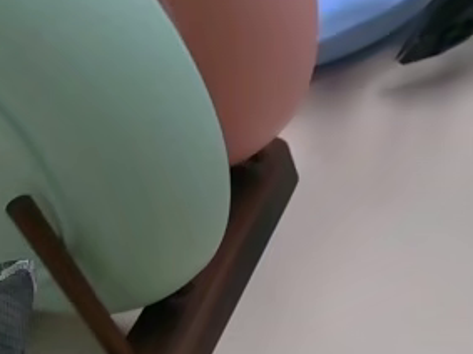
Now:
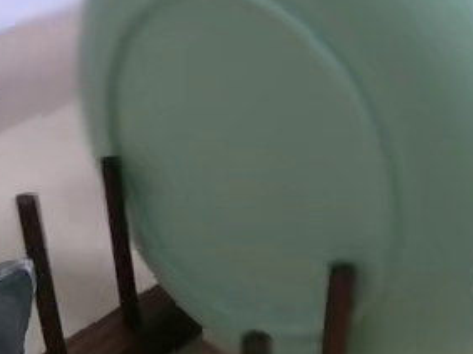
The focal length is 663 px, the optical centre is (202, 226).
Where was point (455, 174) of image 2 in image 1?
[38, 76]
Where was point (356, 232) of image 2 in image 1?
[19, 166]
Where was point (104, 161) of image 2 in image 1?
out of view
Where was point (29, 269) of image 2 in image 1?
on the gripper
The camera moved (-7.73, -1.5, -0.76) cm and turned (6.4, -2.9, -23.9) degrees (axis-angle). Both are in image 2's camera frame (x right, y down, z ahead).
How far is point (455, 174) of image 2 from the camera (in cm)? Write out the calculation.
Same point in image 1: (38, 76)
Lens distortion: small
Without the rotation = (38, 76) rotated by (-6.4, 2.9, 23.9) degrees = (133, 106)
Shift in x = 133 - 455 = -322 px
Pixels from centre = 133 - 202 = -69 px
Depth = (focal length × move right - pixels from centre × move ahead) / shift = (663 × (-7.73) - (-69) × (-0.76)) / (-322) = (-5124.99 - 52.44) / (-322) = -5177.43 / (-322) = 16.1 cm
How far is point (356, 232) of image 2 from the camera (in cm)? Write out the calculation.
Same point in image 1: (19, 166)
Lens distortion: small
Without the rotation = (19, 166) rotated by (-6.4, 2.9, 23.9) degrees = (79, 178)
Shift in x = 79 - 356 = -277 px
Pixels from centre = 79 - 202 = -123 px
Depth = (focal length × move right - pixels from centre × move ahead) / shift = (663 × (-7.73) - (-123) × (-0.76)) / (-277) = (-5124.99 - 93.48) / (-277) = -5218.47 / (-277) = 18.8 cm
